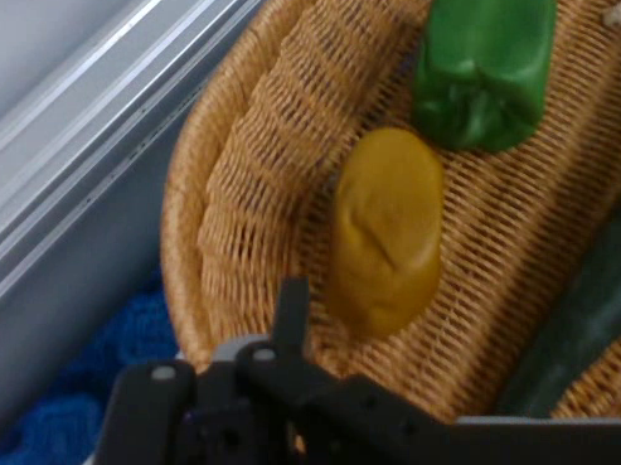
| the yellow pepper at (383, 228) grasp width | 4.6 centimeters. |
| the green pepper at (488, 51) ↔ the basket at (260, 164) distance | 12.0 centimeters. |
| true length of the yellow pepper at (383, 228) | 9.1 centimeters. |
